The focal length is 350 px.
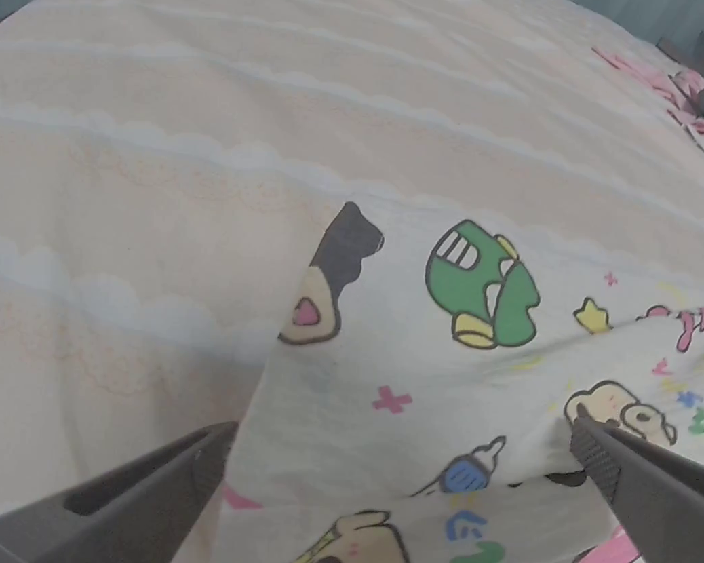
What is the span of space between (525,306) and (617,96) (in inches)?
13.80

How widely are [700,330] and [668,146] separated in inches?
11.16

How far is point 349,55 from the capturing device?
0.702 ft

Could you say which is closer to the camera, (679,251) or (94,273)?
(94,273)

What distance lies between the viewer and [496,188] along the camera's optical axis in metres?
0.17

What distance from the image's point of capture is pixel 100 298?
0.11 metres

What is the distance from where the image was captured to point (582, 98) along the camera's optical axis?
26.6cm

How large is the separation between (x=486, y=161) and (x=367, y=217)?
0.10 metres

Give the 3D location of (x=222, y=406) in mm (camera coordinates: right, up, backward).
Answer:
(-38, -36, -98)

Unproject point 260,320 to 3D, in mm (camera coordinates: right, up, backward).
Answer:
(-29, -13, -113)

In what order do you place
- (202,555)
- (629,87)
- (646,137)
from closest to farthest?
(202,555)
(646,137)
(629,87)

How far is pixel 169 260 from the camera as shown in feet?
0.39

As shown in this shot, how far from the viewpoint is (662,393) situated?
3.58 inches

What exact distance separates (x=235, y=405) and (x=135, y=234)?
7.3 cm

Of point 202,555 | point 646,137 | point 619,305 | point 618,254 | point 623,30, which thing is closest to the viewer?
point 202,555

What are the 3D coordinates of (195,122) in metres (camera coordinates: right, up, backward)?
(-0.077, 0.074, -0.154)

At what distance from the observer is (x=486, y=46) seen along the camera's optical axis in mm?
276

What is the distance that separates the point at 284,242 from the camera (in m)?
0.13

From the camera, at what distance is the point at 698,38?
92.6cm

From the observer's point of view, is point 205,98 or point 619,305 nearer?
point 619,305

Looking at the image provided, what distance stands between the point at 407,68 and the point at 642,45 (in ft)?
3.39

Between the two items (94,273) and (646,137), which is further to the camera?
(646,137)

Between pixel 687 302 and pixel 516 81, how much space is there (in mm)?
218
